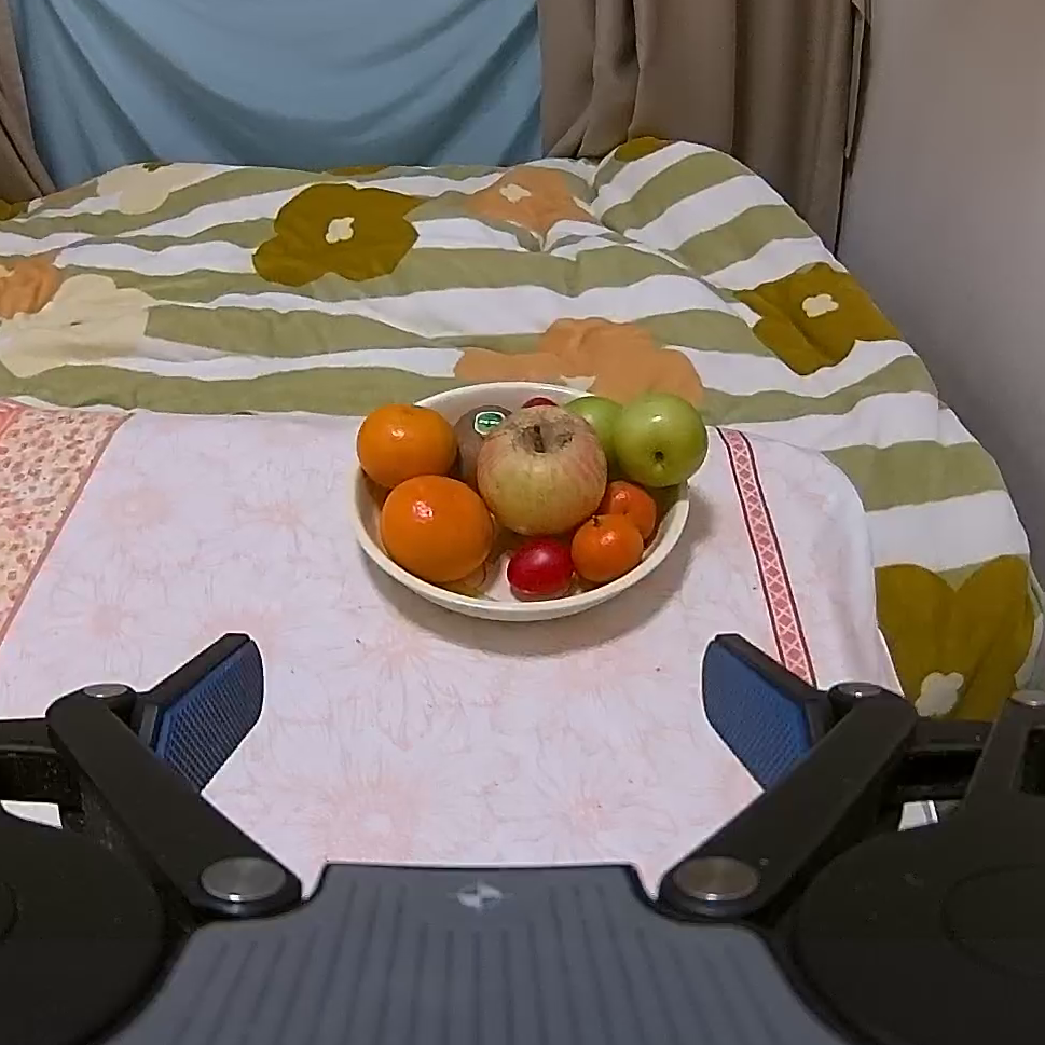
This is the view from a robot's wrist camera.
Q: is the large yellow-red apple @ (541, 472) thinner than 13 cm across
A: Yep.
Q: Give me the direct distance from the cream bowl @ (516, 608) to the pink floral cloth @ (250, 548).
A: About 17.8 cm.
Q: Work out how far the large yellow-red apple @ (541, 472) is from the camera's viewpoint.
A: About 42.0 cm.
